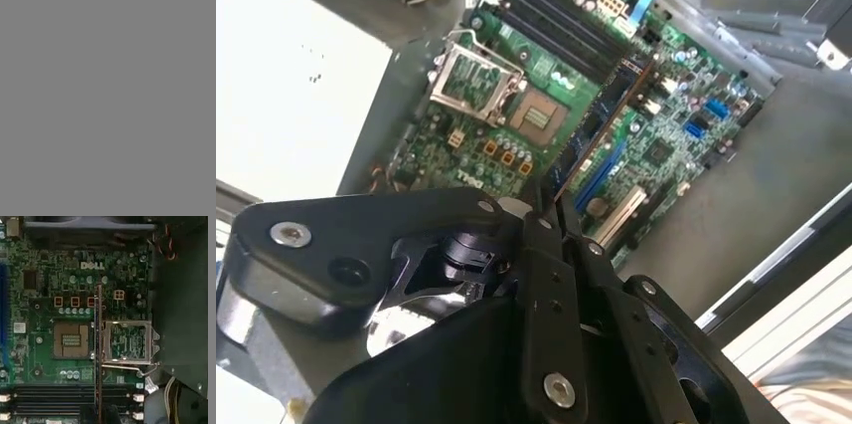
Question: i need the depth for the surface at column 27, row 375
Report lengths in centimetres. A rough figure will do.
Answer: 36

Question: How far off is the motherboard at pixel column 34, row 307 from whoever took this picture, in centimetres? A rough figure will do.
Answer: 35

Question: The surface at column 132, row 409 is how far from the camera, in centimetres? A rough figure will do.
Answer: 36

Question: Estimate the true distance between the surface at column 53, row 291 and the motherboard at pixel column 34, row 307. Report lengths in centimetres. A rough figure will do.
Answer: 3

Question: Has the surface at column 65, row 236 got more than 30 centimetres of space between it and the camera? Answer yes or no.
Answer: no

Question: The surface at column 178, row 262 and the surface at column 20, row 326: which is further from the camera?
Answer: surface at column 20, row 326

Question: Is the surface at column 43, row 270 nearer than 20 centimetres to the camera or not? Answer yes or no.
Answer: no

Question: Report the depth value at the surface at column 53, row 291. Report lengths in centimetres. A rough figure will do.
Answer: 36

